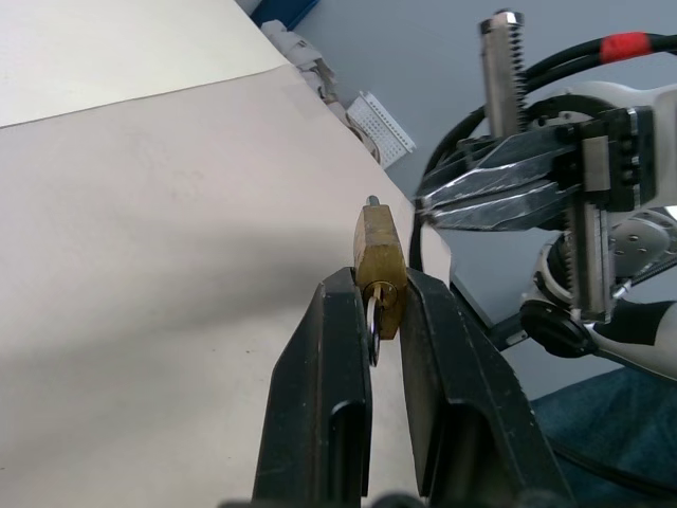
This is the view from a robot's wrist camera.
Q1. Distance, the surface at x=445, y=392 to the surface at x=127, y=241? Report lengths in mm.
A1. 225 mm

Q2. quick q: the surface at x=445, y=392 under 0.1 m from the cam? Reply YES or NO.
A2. YES

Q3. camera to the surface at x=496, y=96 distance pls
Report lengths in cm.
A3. 14.7 cm

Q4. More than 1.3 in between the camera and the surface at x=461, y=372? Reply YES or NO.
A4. YES

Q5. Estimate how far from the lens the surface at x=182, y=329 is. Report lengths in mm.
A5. 231 mm

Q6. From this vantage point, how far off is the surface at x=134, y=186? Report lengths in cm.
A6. 26.6 cm

